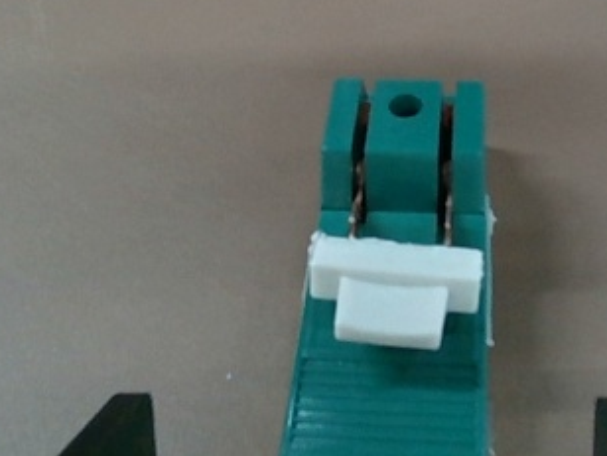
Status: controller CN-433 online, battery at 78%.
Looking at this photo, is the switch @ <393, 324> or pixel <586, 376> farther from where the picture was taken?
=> pixel <586, 376>
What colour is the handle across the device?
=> The handle is white.
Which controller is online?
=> The controller online is CN-433.
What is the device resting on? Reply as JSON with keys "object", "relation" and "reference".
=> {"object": "device", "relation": "on", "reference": "brown surface"}
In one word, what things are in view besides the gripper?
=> Switch
